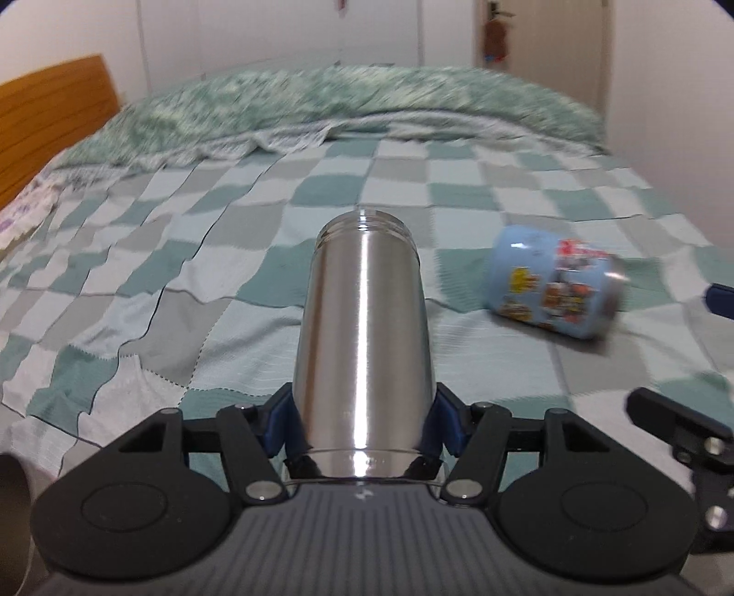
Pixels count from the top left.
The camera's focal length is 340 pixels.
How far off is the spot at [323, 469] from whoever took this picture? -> 10.0 centimeters or so.
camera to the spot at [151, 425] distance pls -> Depth: 8.2 centimeters.
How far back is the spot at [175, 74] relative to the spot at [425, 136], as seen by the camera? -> The spot at [175, 74] is farther by 86.2 centimeters.
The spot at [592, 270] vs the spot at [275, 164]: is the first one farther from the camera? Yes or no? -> no
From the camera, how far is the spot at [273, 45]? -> I'd say 146.3 centimeters.
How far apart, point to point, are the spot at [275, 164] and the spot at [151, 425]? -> Around 62.3 centimeters, point to point.
